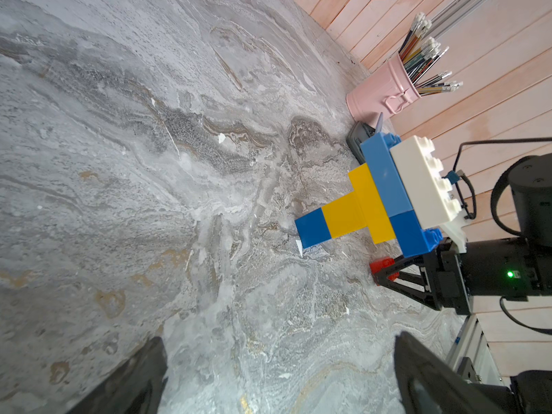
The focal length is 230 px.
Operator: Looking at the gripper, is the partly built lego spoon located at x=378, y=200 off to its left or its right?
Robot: Right
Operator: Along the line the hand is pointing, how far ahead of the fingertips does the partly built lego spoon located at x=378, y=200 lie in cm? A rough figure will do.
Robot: About 11 centimetres
